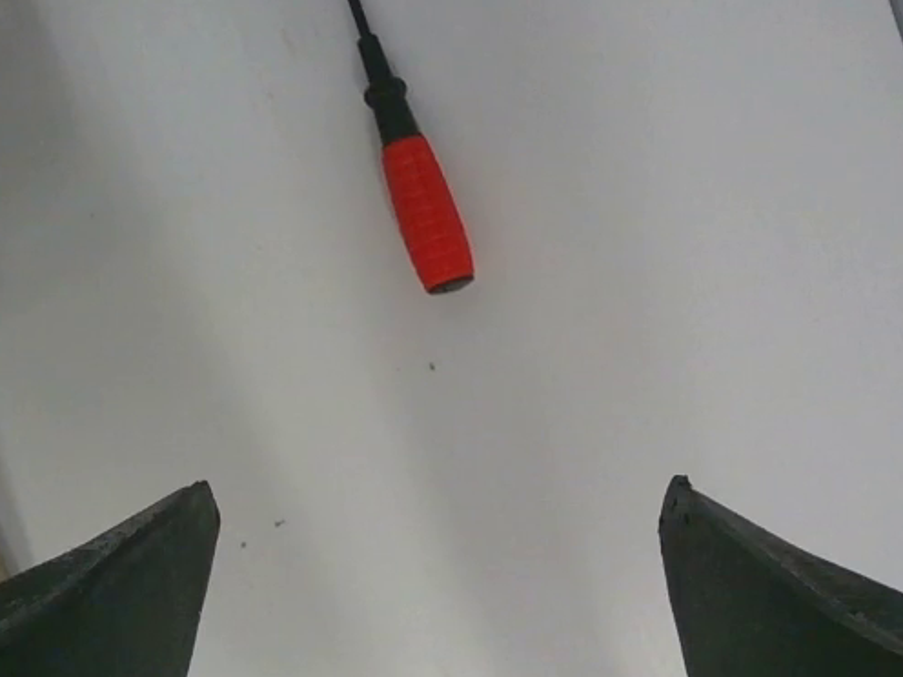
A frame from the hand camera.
Euclidean distance to the screwdriver from fingertips = 16.1 cm
Euclidean distance to the thin dark shaft from fingertips = 22.2 cm
